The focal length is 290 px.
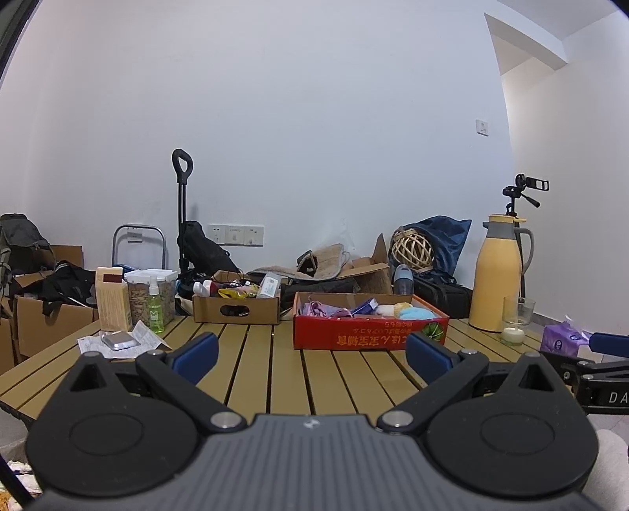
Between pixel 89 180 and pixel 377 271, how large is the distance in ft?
4.732

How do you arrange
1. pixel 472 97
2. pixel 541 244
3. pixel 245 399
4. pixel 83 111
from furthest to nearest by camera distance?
1. pixel 541 244
2. pixel 472 97
3. pixel 83 111
4. pixel 245 399

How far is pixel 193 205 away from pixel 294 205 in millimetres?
462

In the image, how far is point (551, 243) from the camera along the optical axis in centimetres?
183.6

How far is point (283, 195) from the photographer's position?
127.1cm

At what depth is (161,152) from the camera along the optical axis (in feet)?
3.880

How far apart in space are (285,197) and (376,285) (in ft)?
1.929

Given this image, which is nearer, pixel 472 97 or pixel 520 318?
pixel 520 318

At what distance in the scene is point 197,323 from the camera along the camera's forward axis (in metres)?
0.677

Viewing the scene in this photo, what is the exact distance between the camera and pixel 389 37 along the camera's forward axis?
1226 millimetres

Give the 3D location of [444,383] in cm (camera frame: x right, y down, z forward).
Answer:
(3.8, 3.5, 7.4)

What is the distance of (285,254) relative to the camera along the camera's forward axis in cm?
130.0

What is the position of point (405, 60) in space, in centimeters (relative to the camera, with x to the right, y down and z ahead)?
(49.9, -108.3, 125.1)

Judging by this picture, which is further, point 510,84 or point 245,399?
point 510,84

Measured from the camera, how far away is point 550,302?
1834mm

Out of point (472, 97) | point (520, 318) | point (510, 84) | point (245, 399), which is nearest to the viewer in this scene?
point (245, 399)

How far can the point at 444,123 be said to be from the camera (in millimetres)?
1310

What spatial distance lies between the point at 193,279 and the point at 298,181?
0.627 m

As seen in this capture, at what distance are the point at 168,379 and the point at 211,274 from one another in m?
1.009

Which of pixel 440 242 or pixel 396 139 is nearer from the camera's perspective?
pixel 440 242

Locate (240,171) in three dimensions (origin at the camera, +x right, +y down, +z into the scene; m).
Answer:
(-0.320, -0.402, 1.240)

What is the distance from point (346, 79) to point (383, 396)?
1382mm

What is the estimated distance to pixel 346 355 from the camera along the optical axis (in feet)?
1.788
